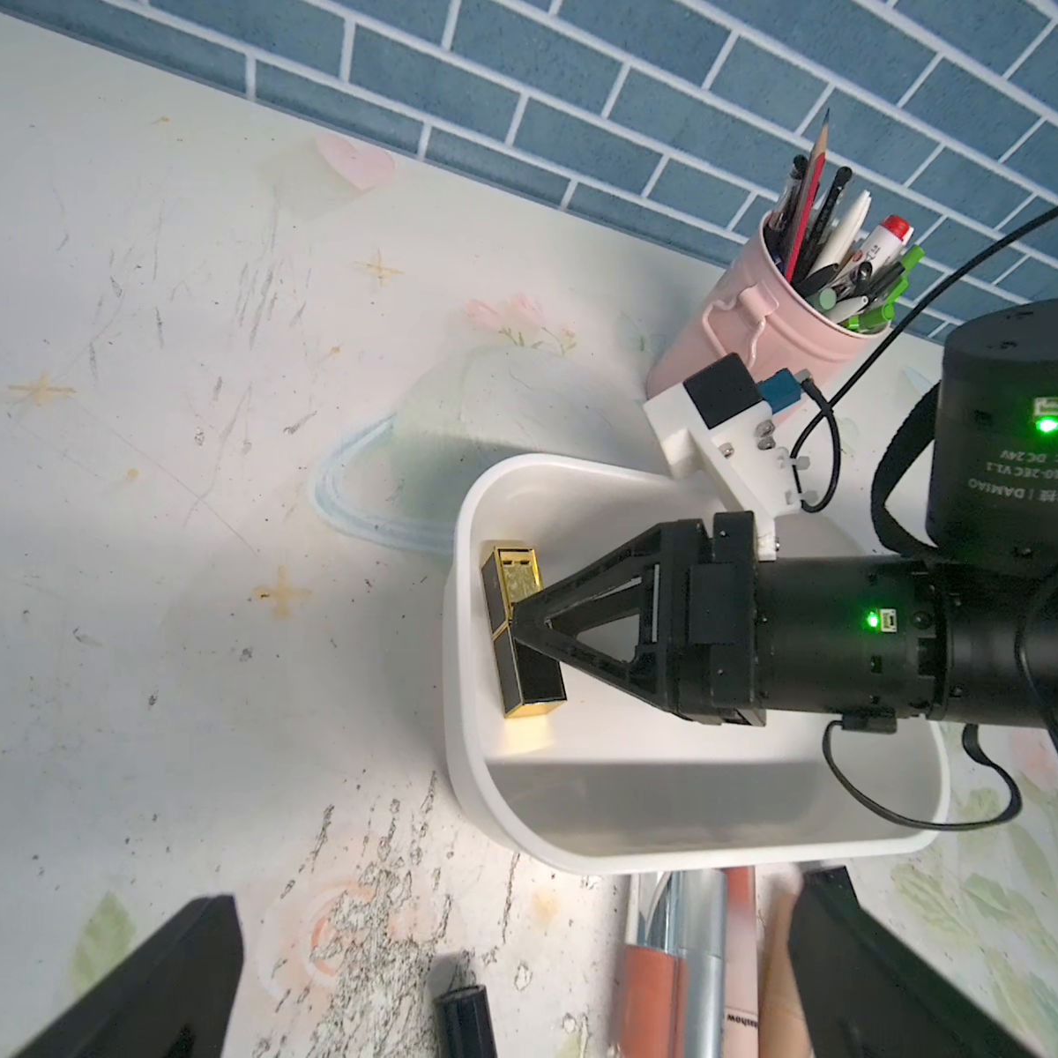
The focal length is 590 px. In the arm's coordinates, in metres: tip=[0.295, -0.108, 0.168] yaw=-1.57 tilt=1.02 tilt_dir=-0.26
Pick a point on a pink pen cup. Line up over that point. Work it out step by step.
Pink pen cup: pixel (753, 321)
Going straight down, the gripper lands at: (350, 909)
Gap right in the picture ≈ 0.174 m
Gap up in the picture ≈ 0.271 m
Picture right, in the arm's axes = (cos(yaw), sin(yaw)) = (cos(-1.57), sin(-1.57)) = (0.001, -1.000)
Picture up, in the arm's axes = (-sin(yaw), cos(yaw)) = (1.000, 0.001)
Move = gap right × picture right + gap up × picture up = 0.174 × (0.001, -1.000) + 0.271 × (1.000, 0.001) = (0.271, -0.174) m
Goal = tip + move = (0.295, -0.108) + (0.271, -0.174) = (0.566, -0.282) m
Distance to move = √(0.271² + (-0.174)²) = 0.322 m
Lined up before moving (within 0.02 m)? 0.322 ≥ 0.02, so no
